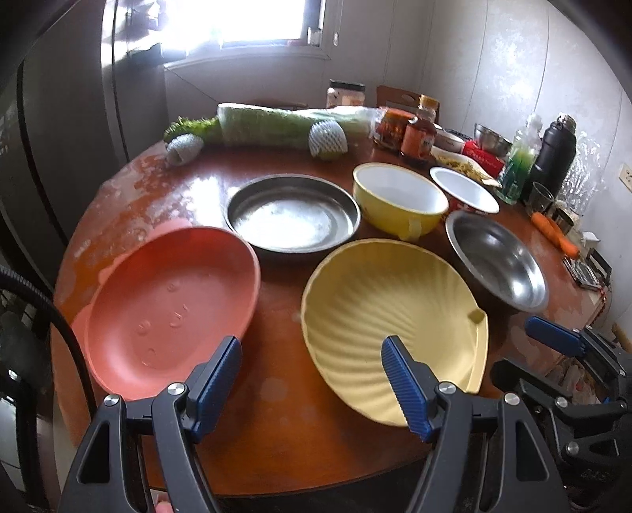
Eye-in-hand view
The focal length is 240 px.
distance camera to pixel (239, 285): 17.7 cm
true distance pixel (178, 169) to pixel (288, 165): 19.1 cm
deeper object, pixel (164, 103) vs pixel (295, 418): pixel (164, 103)
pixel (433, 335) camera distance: 17.2 cm
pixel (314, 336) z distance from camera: 14.7 cm
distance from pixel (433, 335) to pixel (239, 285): 15.6 cm
